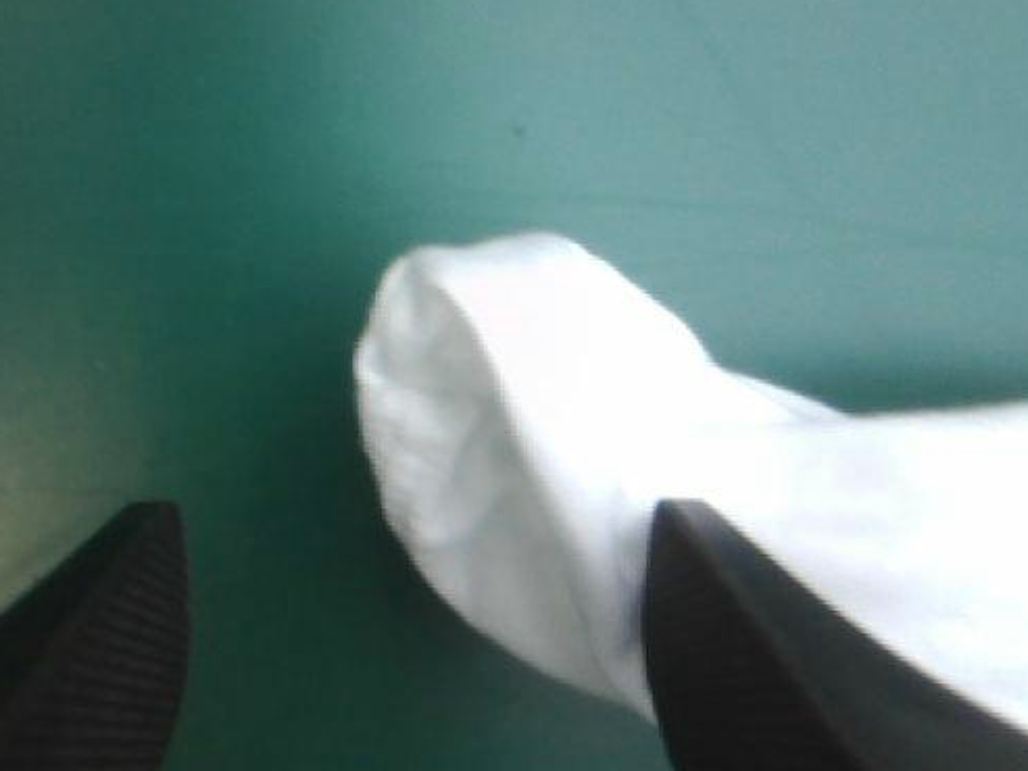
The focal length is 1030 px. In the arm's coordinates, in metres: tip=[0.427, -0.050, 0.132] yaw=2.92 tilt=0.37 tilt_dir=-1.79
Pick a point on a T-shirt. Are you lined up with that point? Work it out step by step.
T-shirt: at (526, 419)
Spot straight below the gripper: (425, 536)
Offset right in the image: about 0.013 m
Offset up in the image: about 0.017 m
Image right, in the arm's axes = (cos(yaw), sin(yaw)) = (cos(2.92), sin(2.92)) = (-0.976, 0.220)
Image up, in the arm's axes = (-sin(yaw), cos(yaw)) = (-0.220, -0.976)
Move = offset right * image right + offset up * image up = 0.013 * (-0.976, 0.220) + 0.017 * (-0.220, -0.976) = (-0.016, -0.014) m
Goal = tip + move = (0.427, -0.050) + (-0.016, -0.014) = (0.411, -0.064) m
Distance to move = sqrt((-0.016)^2 + (-0.014)^2) = 0.021 m
Lined up (within 0.02 m)? 0.021 >= 0.02, so no
